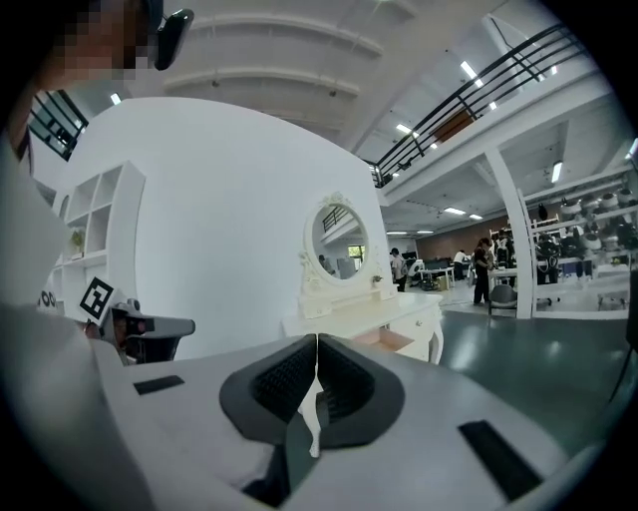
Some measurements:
whats closer to the camera the surface at (190,290) or the surface at (372,296)
(A) the surface at (190,290) (B) the surface at (372,296)

(A) the surface at (190,290)

What's the z-distance of the surface at (183,258) from the camera?
(A) 75.7 centimeters (B) 159.7 centimeters

(A) 75.7 centimeters

How much distance separates the camera from the surface at (278,143)?
(A) 106.0 centimeters (B) 209.3 centimeters

(A) 106.0 centimeters

The surface at (401,323) vs the surface at (284,194): is the first one nearer the camera?
(A) Yes (B) No

(A) Yes

Is it more than 54 centimeters from the camera to the surface at (351,299)?
(A) No (B) Yes

(B) Yes

Estimate the true distance between the surface at (284,194) and the surface at (372,296).
(A) 66.0 centimeters (B) 101.4 centimeters (C) 28.0 centimeters (D) 43.0 centimeters

(B) 101.4 centimeters

